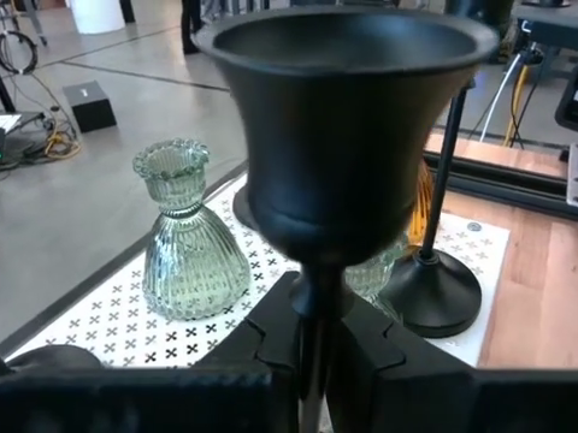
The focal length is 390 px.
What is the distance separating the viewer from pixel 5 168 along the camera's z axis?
2.414 m

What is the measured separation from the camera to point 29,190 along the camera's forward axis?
7.262 ft

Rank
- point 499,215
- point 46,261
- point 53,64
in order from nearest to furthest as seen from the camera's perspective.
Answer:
point 499,215, point 46,261, point 53,64

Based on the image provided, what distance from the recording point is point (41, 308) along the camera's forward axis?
150.1 cm

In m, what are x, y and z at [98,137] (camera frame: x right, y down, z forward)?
(-1.383, -0.571, 2.757)

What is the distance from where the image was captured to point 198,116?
299.9 cm

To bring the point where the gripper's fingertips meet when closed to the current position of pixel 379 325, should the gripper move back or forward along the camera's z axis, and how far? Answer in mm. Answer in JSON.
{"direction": "back", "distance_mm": 36}

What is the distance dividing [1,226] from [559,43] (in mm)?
2361

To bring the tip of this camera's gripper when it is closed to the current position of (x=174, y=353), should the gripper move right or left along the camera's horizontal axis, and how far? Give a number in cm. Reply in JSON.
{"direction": "left", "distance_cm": 7.0}

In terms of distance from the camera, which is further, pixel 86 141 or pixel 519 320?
pixel 86 141

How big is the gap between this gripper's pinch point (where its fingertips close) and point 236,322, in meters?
0.132

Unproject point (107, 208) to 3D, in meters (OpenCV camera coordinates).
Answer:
(-0.974, -0.042, 2.045)

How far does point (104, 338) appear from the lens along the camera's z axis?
0.223 m

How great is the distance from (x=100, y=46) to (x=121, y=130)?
97.68 inches

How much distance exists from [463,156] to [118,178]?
211.1 centimetres

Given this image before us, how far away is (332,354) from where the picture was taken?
81 mm

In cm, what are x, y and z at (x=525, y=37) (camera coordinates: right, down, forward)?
(53.9, -40.8, 91.0)

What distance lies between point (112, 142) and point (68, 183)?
53.1 cm

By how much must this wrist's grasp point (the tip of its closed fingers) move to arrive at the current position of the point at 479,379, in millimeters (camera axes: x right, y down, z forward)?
(12, -5, -74)

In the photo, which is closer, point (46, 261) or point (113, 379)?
point (113, 379)

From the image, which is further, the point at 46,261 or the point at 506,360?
the point at 46,261

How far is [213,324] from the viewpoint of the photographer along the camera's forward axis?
23.0 cm

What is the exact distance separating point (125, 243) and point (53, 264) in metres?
0.322

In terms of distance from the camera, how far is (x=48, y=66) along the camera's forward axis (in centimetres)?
396.7

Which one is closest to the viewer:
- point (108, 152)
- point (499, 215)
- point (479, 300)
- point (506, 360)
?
point (479, 300)

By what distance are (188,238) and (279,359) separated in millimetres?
167

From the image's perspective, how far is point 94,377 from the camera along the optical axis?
0.112 ft
